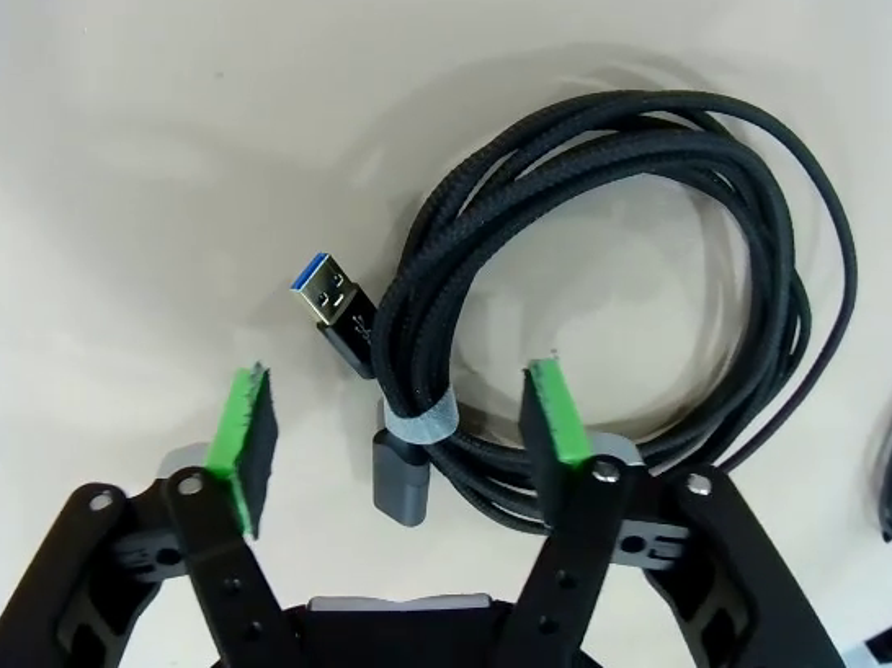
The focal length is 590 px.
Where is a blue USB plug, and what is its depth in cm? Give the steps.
Position in the image: (329, 301)
Endpoints: (324, 333), (368, 297)
Span in the image = sqrt((368 - 324)^2 + (333 - 297)^2) = 57 px
Physical span ≈ 1.4 cm
Depth = focal length * physical span / span in the image = 590 * 1.4 / 57 = 14.5 cm
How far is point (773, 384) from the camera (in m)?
0.168
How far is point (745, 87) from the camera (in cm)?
13.6
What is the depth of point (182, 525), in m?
0.091
